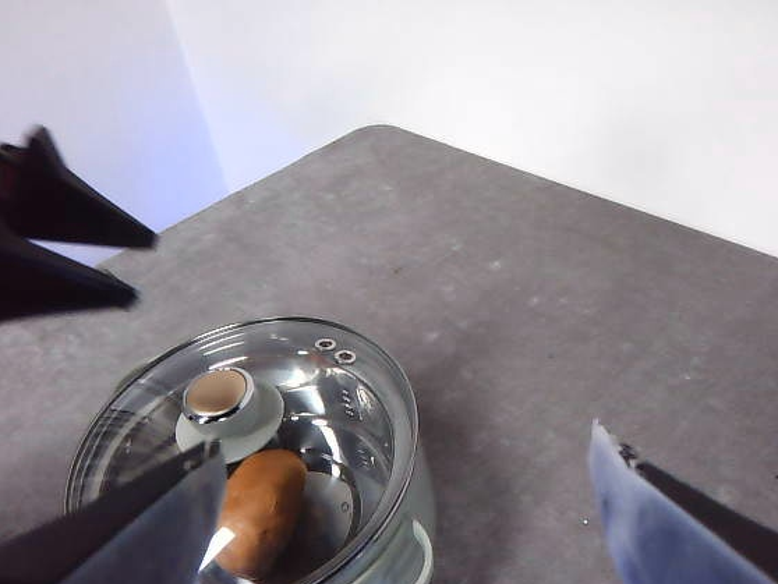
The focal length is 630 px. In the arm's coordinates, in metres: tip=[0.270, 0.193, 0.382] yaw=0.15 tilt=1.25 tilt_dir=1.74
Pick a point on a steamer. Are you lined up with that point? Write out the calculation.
Steamer: pixel (374, 572)
Going straight down, the gripper lands: below the picture
Gap right in the picture ~ -0.032 m
Gap up in the picture ~ 0.112 m
Picture right, in the arm's axes = (cos(yaw), sin(yaw)) = (cos(0.15), sin(0.15)) = (0.989, 0.149)
Picture up, in the arm's axes = (-sin(yaw), cos(yaw)) = (-0.149, 0.989)
Move = gap right * picture right + gap up * picture up = -0.032 * (0.989, 0.149) + 0.112 * (-0.149, 0.989) = (-0.048, 0.106) m
Target = tip + move = (0.270, 0.193) + (-0.048, 0.106) = (0.222, 0.299) m
Length of the move = sqrt((-0.048)**2 + 0.106**2) = 0.116 m
Lined up (within 0.02 m)? 0.116 >= 0.02, so no
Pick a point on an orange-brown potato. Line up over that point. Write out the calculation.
Orange-brown potato: pixel (264, 506)
Going straight down, the gripper lands: below the picture
Gap right in the picture ~ -0.111 m
Gap up in the picture ~ 0.169 m
Picture right, in the arm's axes = (cos(yaw), sin(yaw)) = (cos(0.15), sin(0.15)) = (0.989, 0.149)
Picture up, in the arm's axes = (-sin(yaw), cos(yaw)) = (-0.149, 0.989)
Move = gap right * picture right + gap up * picture up = -0.111 * (0.989, 0.149) + 0.169 * (-0.149, 0.989) = (-0.135, 0.151) m
Target = tip + move = (0.270, 0.193) + (-0.135, 0.151) = (0.135, 0.344) m
Length of the move = sqrt((-0.135)**2 + 0.151**2) = 0.203 m
Already lined up (within 0.02 m)? 0.203 >= 0.02, so no
